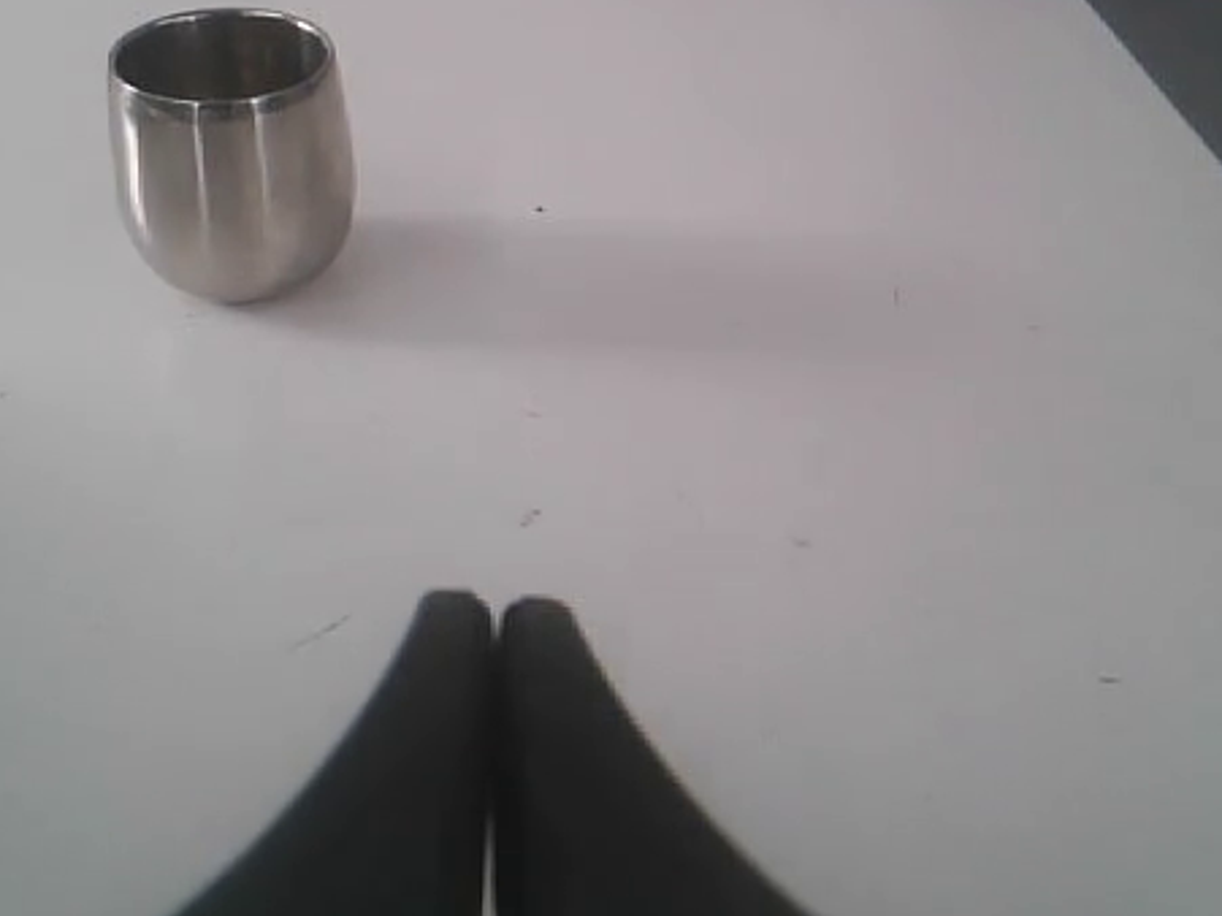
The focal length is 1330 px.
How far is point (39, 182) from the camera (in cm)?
50.1
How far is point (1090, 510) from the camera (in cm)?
36.4
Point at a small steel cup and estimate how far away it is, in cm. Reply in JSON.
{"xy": [201, 201], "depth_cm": 40.1}
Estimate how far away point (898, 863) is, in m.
0.279
